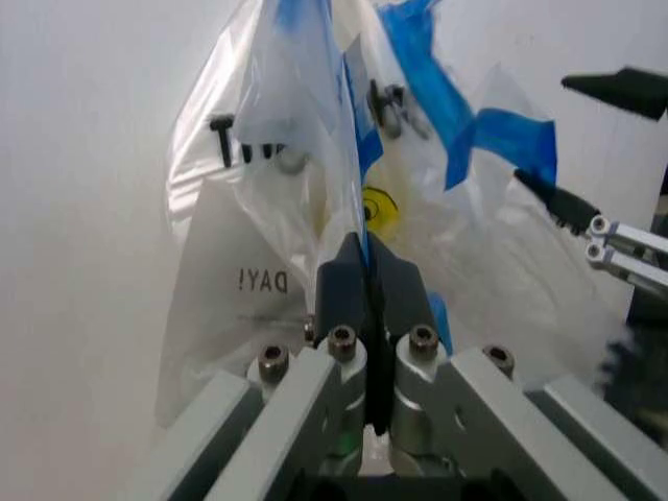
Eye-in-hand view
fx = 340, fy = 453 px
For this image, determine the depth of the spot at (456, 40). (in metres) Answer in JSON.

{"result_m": 0.335}

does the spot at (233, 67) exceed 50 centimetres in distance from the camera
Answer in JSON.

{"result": false}

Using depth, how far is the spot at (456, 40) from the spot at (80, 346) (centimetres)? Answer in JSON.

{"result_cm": 42.5}

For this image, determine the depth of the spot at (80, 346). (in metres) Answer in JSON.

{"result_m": 0.312}

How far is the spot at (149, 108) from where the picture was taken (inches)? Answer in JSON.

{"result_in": 10.9}

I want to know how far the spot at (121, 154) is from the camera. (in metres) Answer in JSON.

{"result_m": 0.279}

